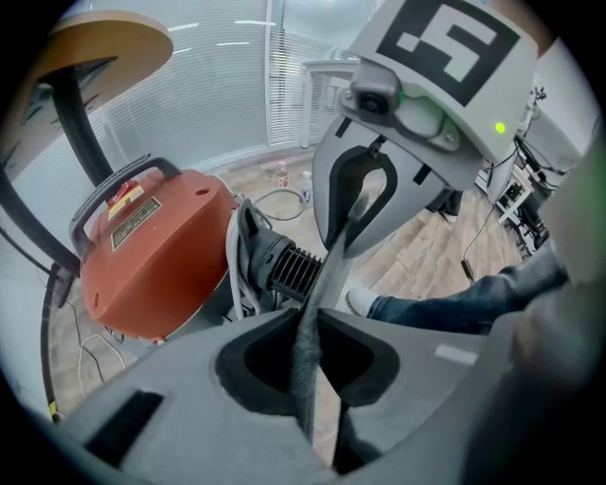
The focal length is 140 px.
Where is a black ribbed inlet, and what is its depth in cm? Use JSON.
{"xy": [297, 268], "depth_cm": 12.9}
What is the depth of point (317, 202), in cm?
13.0
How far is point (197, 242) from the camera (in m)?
0.097
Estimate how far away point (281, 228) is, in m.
0.654
